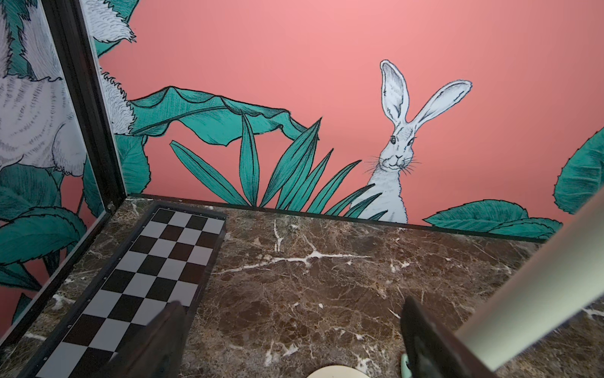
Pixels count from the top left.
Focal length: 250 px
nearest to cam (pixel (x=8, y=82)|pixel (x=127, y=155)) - Pixel (x=8, y=82)
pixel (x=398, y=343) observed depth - 36.6cm
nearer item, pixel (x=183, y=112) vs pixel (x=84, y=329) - Pixel (x=84, y=329)
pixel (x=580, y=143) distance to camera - 51.0cm
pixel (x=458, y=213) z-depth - 59.2cm
